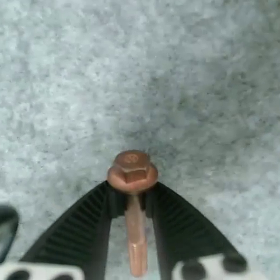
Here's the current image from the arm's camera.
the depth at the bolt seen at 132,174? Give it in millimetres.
108 mm
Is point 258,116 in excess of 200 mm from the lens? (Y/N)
N
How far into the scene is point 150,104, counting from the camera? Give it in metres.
0.124 m
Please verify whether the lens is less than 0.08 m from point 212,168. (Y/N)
N
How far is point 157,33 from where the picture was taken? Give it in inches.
4.4 in
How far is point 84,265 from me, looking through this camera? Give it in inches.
3.1 in
